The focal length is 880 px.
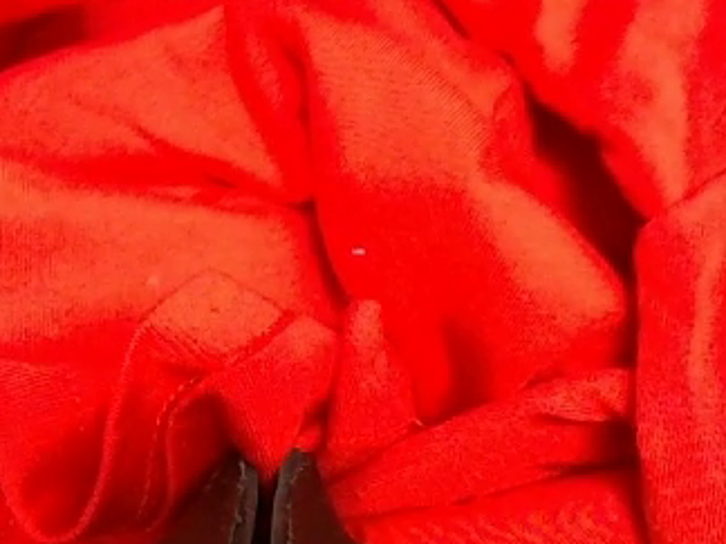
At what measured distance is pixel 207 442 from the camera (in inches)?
5.12

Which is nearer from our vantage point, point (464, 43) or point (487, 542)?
point (487, 542)

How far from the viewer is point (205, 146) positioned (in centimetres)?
14.1

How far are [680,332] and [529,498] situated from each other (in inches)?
1.34

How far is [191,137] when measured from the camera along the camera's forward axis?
141 mm

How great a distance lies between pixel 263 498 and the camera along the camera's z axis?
119 millimetres

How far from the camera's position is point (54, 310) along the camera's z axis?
127 mm

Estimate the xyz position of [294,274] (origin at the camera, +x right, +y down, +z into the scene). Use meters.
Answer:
(-0.011, 0.001, 0.143)

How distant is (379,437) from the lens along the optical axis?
137 mm

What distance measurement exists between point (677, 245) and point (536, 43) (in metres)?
0.041

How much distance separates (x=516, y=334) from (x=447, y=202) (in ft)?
0.076

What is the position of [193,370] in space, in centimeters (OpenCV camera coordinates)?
(-2.5, 1.5, 12.8)

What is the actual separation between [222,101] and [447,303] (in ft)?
0.160

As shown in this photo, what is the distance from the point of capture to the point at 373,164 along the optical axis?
139 millimetres

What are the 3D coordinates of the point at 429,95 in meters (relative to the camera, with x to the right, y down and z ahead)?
(0.010, -0.028, 0.144)

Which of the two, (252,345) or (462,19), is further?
(462,19)

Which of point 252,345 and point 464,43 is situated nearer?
point 252,345

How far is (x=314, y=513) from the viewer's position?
0.356 feet

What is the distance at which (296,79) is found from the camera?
0.147 metres

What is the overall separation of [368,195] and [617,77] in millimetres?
44
